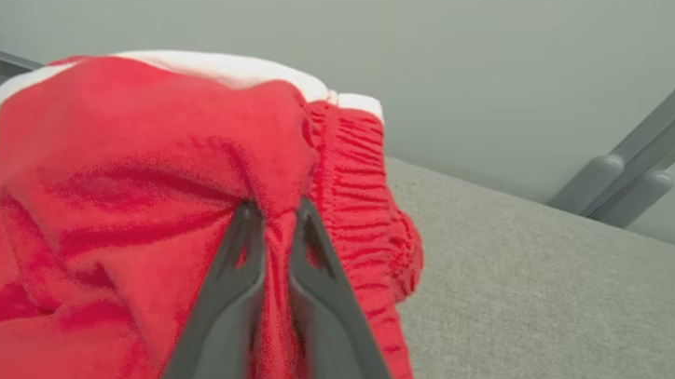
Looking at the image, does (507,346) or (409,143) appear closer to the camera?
(507,346)

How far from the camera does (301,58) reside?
0.59 m

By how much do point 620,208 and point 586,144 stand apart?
123mm

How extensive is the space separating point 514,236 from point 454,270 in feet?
0.19

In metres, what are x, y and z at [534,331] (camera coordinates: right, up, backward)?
(0.102, -0.074, -0.257)

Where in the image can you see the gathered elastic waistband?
[359,184]

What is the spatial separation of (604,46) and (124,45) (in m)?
0.59

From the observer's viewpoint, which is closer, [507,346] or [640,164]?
[507,346]

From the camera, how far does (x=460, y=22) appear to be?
0.53 metres

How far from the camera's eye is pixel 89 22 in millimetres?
597

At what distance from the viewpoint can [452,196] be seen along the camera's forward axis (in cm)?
33.5

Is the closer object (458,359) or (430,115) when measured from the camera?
(458,359)

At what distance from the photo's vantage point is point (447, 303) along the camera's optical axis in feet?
0.86

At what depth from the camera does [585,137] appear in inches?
23.87

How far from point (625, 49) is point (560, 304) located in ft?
1.20

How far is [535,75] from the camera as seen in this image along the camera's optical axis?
55.8 centimetres

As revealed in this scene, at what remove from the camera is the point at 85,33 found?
61.2 cm

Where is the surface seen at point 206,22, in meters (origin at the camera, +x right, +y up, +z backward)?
(-0.170, 0.218, -0.573)

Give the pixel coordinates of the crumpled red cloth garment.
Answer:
(84, 239)
